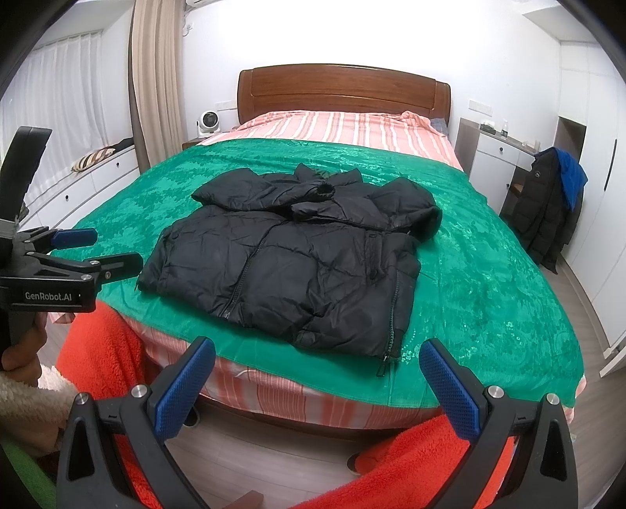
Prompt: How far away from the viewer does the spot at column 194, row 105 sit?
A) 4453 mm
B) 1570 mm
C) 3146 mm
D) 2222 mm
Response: D

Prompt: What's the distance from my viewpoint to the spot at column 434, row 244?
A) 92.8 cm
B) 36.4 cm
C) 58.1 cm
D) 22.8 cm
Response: C

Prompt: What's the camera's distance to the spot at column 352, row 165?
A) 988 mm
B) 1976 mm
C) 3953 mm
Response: A

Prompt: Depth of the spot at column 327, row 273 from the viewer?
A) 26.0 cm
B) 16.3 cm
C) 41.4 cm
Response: C

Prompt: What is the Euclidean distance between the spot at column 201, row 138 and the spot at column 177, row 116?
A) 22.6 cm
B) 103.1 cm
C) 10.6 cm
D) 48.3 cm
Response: D

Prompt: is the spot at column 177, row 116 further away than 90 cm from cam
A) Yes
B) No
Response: A

